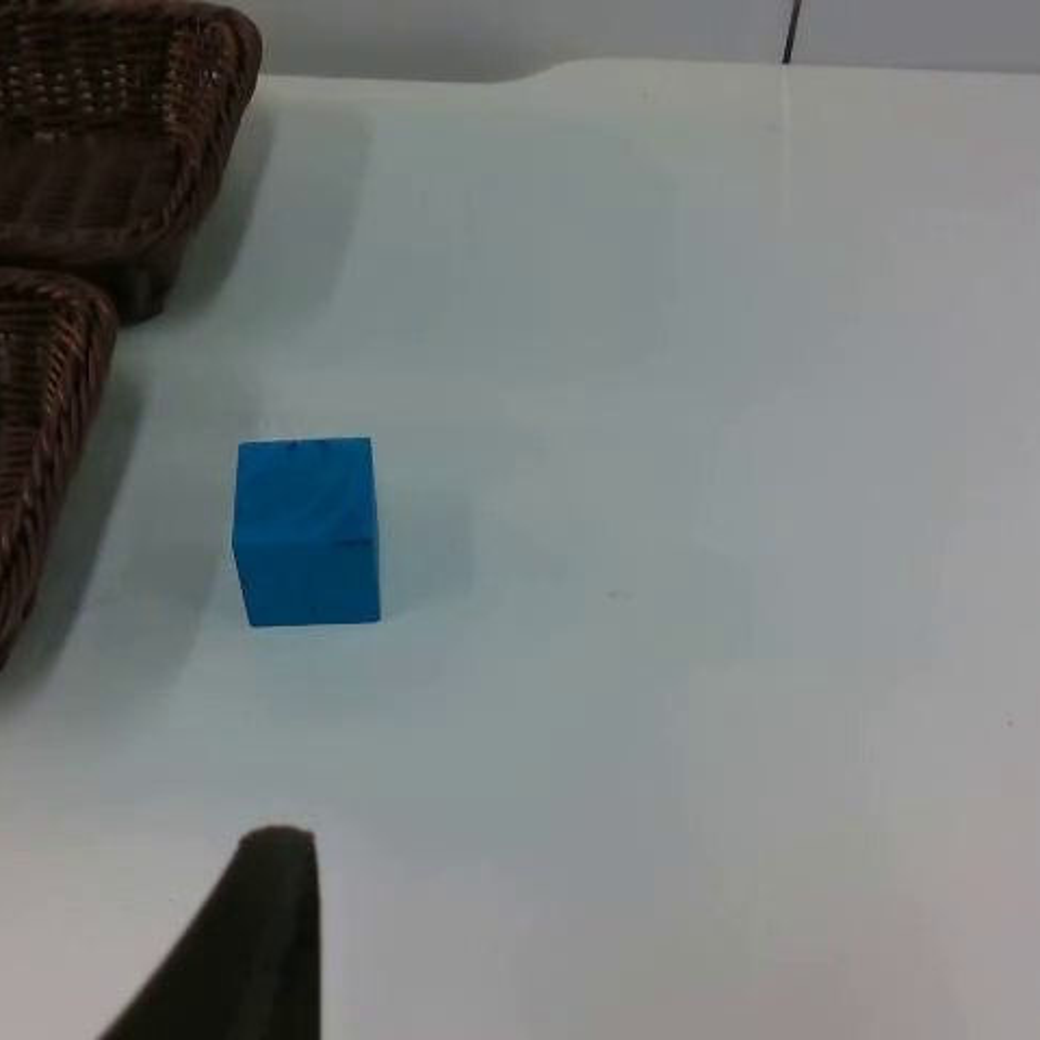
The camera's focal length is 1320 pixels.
The blue cube — how wide is it in reality?
4.9 centimetres
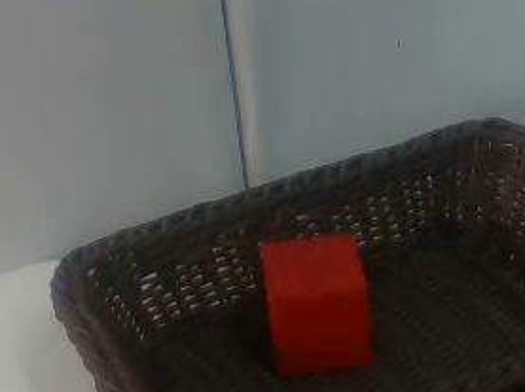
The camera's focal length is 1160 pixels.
The red cube — how wide is it in reality?
4.8 centimetres
